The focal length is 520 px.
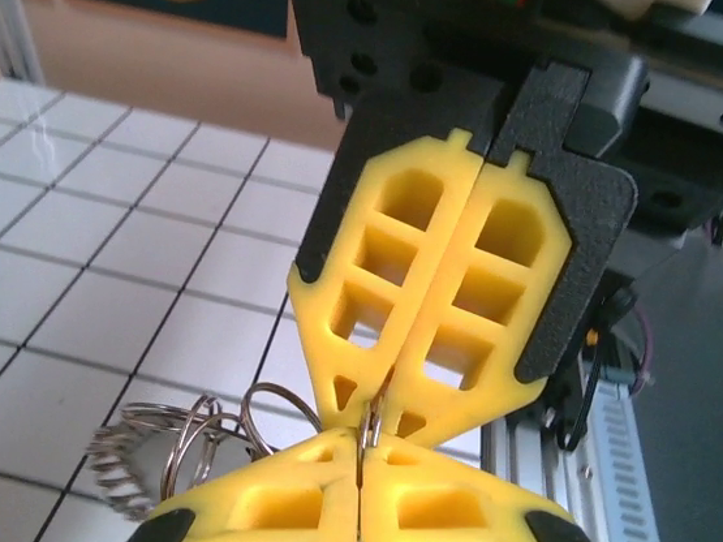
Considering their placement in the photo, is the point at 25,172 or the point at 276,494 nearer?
the point at 276,494

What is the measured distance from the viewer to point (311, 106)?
738 mm

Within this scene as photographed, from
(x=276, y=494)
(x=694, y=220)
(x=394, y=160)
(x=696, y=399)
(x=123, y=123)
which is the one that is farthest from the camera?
(x=123, y=123)

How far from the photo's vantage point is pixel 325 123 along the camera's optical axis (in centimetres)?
75.0

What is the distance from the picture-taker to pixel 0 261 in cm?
49.1

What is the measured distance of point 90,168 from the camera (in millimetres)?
607

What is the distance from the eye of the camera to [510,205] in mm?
93

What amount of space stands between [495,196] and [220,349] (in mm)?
407

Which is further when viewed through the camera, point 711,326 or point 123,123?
point 123,123

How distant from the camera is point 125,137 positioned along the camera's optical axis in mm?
662

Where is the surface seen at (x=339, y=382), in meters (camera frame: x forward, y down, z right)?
(0.098, 0.021, -0.004)

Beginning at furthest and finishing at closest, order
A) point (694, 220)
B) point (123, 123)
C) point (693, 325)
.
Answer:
point (123, 123)
point (693, 325)
point (694, 220)

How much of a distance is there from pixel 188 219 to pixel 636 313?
0.503 metres

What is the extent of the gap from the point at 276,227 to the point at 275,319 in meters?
0.134

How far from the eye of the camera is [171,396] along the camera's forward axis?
0.422 m

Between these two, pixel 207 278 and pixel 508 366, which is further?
pixel 207 278

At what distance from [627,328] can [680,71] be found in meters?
0.509

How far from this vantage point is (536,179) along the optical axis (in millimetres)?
91

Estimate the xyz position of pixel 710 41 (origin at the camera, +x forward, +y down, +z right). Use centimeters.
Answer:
(9.3, -4.1, 6.3)

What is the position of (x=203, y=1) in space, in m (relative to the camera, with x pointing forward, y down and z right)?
(0.668, -0.355, -0.208)

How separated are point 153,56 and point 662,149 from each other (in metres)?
0.768

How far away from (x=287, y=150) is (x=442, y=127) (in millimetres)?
629

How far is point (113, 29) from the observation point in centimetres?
71.2
